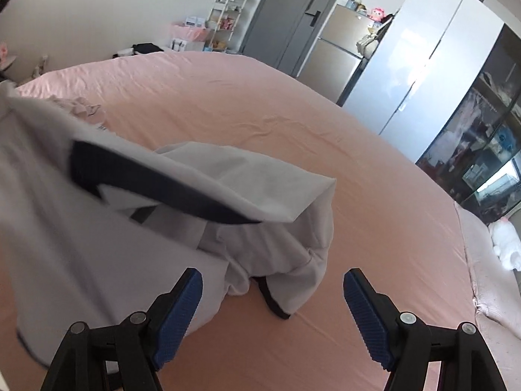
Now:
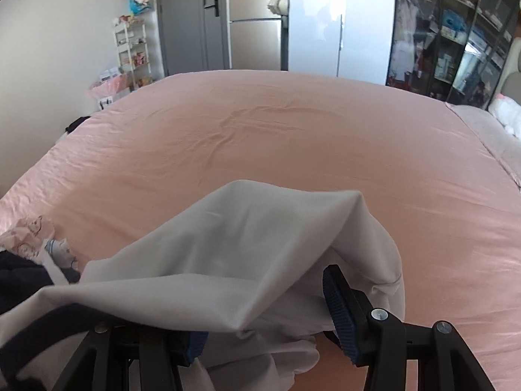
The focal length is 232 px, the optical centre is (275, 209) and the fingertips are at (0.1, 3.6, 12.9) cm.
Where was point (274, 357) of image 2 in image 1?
[229, 263]
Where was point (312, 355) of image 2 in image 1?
[245, 286]
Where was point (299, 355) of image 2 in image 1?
[240, 279]
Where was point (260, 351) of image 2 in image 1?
[223, 254]
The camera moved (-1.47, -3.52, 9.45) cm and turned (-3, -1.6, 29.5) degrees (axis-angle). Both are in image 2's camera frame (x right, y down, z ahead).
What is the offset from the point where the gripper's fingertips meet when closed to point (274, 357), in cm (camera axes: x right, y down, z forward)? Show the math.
Same point in image 1: (229, 263)
Lens distortion: too large to triangulate
Depth ≈ 14.6 cm
Right of the camera ≈ -0.1 cm
Down from the camera ≈ 10.9 cm
Offset = (right, down, depth) - fingertips = (-0.1, 10.9, 14.6) - (0.1, 3.6, 12.9) = (-0.2, 7.3, 1.7) cm
Between the fingers? no
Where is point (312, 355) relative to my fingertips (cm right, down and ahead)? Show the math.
Same point in image 1: (245, 286)
Lens distortion: too large to triangulate
Depth ≈ 15.4 cm
Right of the camera ≈ 2.9 cm
Down from the camera ≈ 11.4 cm
Offset = (right, down, depth) - fingertips = (2.9, 11.4, 15.4) - (0.1, 3.6, 12.9) = (2.8, 7.8, 2.5) cm
Between the fingers? no
